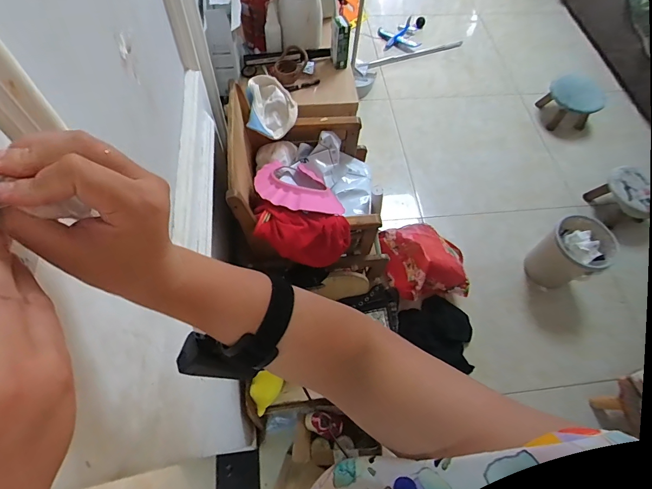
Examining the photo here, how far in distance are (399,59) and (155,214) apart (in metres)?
2.59

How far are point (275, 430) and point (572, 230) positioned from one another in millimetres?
1330

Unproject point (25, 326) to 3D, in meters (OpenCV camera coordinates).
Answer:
(-0.136, 0.037, 0.165)

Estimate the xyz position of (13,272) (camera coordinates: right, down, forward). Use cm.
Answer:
(-15.9, 1.4, 18.5)

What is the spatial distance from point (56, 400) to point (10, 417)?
18mm

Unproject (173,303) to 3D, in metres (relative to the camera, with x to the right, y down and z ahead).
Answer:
(-0.108, 0.042, 0.258)

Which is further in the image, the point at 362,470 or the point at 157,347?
the point at 157,347

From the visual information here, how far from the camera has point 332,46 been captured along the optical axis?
1138mm

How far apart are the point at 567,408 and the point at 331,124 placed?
138.1cm

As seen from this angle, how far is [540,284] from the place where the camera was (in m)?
1.60

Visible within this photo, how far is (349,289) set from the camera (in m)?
1.03

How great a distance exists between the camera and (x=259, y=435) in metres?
1.26

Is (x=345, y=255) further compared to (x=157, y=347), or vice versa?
(x=345, y=255)

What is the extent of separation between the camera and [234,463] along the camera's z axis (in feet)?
3.92

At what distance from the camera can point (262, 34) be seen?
44.38 inches

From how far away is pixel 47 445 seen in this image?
159 mm

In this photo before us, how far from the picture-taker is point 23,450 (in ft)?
0.49

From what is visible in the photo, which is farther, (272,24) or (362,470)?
(272,24)

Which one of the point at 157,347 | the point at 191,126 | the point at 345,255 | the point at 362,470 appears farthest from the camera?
the point at 345,255

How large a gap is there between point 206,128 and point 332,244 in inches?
15.51

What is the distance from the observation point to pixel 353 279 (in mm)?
1013

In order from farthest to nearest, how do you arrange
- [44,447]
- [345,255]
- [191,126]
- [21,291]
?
1. [345,255]
2. [191,126]
3. [21,291]
4. [44,447]

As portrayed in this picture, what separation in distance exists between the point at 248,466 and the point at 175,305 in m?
1.18
